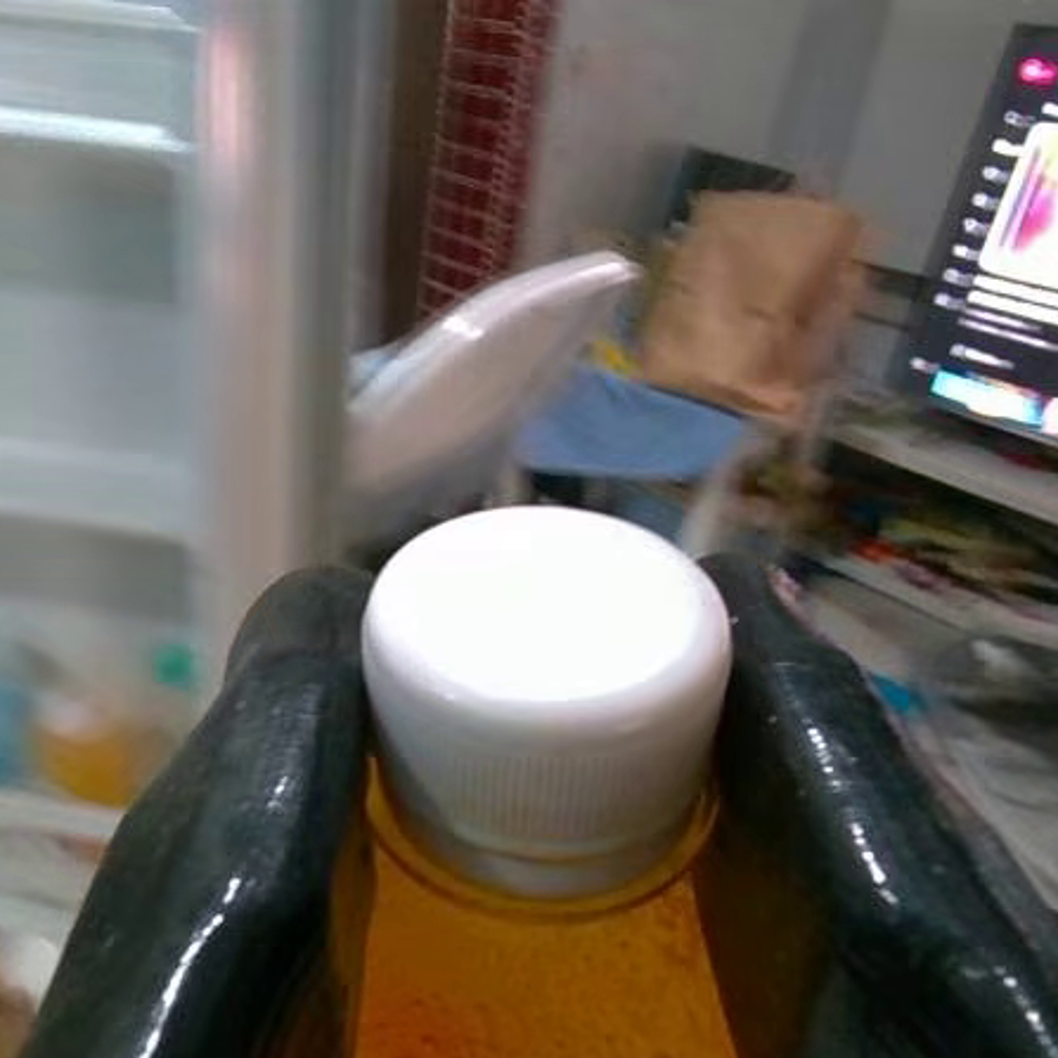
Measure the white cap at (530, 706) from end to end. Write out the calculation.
Physical size ~ 3.1 cm
Edge pixels: (488, 878), (579, 513)
Apparent size = sqrt((579 - 488)**2 + (878 - 513)**2) = 376 px
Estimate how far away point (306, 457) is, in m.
0.572
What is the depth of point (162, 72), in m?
0.424
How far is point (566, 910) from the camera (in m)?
0.075
